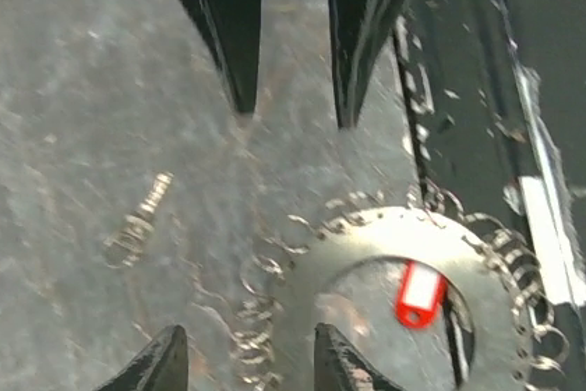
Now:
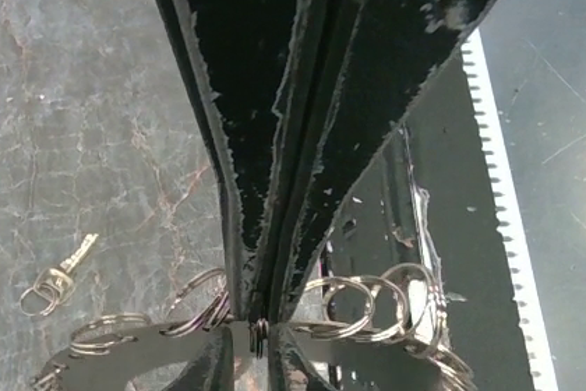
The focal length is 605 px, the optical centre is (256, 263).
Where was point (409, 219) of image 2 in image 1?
[516, 108]
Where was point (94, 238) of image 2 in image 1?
[167, 177]
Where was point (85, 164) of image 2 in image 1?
[147, 99]
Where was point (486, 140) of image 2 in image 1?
out of view
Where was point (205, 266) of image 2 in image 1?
[288, 191]
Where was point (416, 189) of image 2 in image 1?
[521, 70]
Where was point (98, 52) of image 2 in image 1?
out of view
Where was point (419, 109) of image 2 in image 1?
out of view
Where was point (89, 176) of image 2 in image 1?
[154, 112]
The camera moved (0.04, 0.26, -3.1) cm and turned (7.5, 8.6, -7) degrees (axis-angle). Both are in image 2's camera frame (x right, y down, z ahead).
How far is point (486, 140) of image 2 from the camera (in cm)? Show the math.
In image 1: out of view, so can't triangulate
Depth ≈ 41.4 cm
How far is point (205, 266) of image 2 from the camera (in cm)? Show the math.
In image 1: (288, 191)
Lens distortion: small
Corrected for the turn = (288, 191) rotated by (-7.5, -8.6, 7) degrees = (201, 269)
Disparity in x = 201 − 205 = -4 px, too small to triangulate
Depth ≈ 38.4 cm
